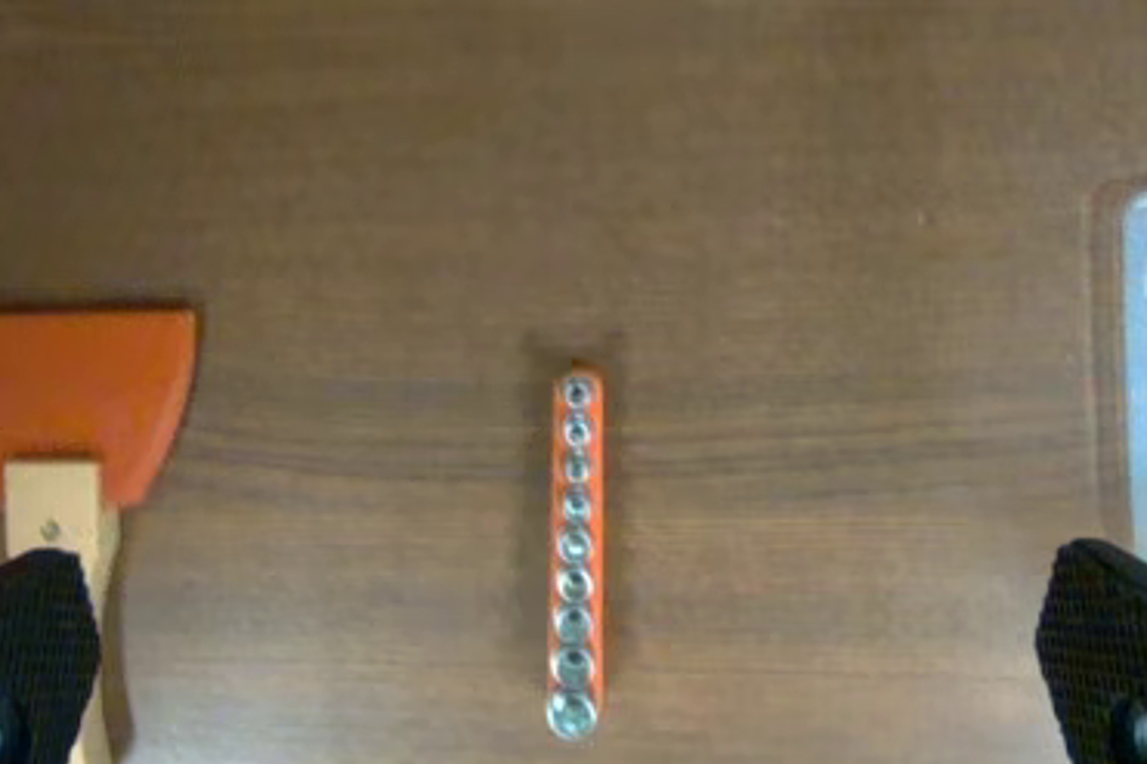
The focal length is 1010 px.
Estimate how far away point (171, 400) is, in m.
0.358
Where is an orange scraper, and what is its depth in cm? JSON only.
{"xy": [66, 382], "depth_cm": 36.1}
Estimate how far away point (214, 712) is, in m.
0.362
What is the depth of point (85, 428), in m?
0.358
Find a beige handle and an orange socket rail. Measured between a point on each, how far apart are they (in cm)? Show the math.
Beige handle: at (60, 518), depth ~ 35.1 cm
Orange socket rail: at (576, 648), depth ~ 33.2 cm
Difference in the image plane ~ 18.5 cm
Depth difference = 35.1 - 33.2 = 1.9 cm
Straight-line distance = sqrt(difference in the image plane**2 + depth difference**2) = sqrt(18.5**2 + 1.9**2) = 18.6 cm
